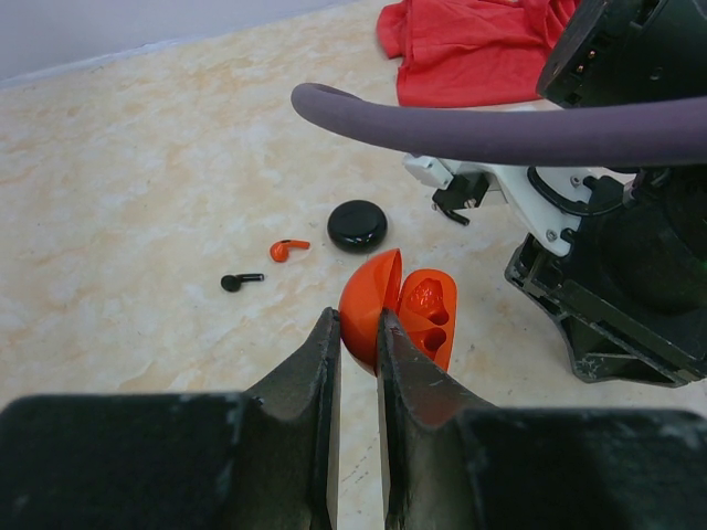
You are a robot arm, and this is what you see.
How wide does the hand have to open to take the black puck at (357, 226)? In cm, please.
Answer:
I'd estimate 4.8 cm.
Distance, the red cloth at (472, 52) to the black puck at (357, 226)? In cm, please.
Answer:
26.6 cm or so.
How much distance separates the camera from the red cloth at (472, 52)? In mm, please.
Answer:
Close to 466 mm.
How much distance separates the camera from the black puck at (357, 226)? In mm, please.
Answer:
Looks like 345 mm.
